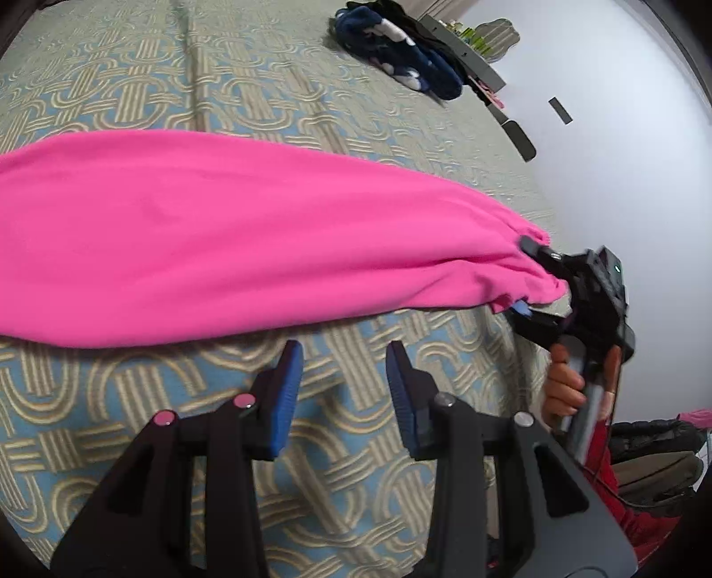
### How far back from the lens is the patterned bedspread @ [347, 444]? Give it in cm. Roughly is fine.
~13 centimetres

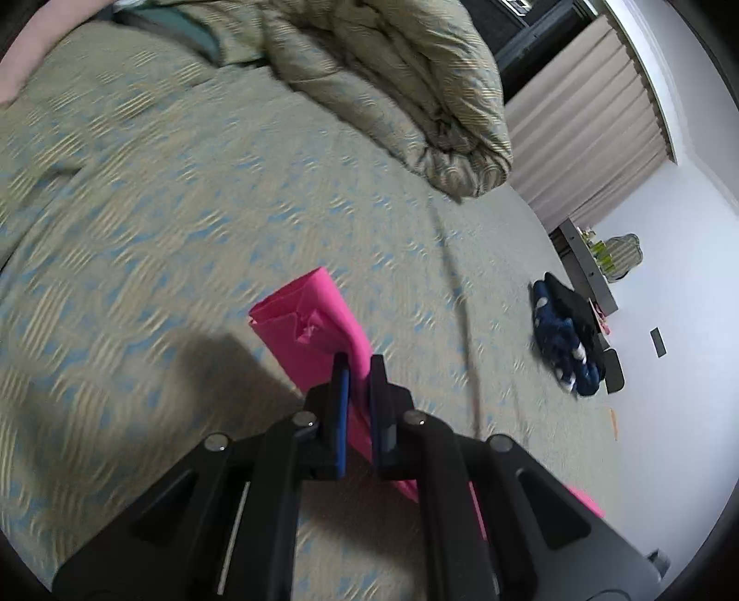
### How far back from the lens is the bunched duvet @ [416, 93]? Give it in cm. Roughly is fine.
~48 centimetres

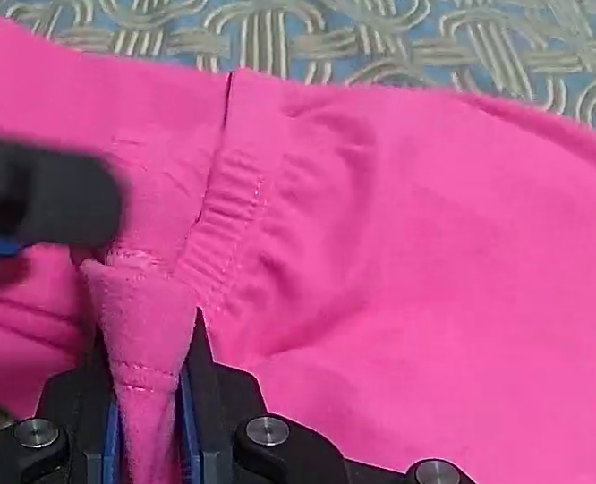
### How far back from the lens is the point at [447, 3]? Give it in cm. Roughly is fine.
~30 centimetres

